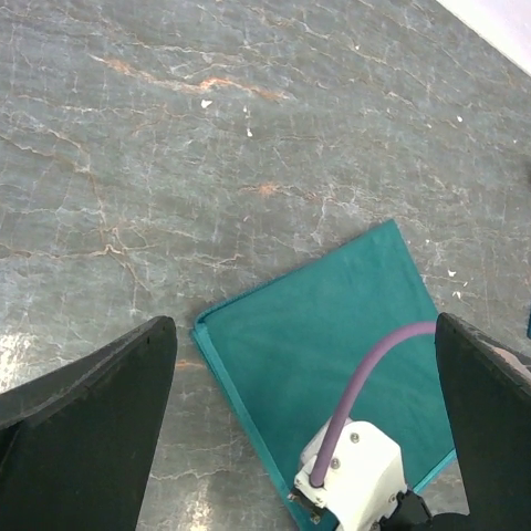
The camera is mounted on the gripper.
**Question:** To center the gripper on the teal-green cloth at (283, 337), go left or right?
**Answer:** left

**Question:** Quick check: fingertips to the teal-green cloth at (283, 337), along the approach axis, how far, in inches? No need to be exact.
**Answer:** 6

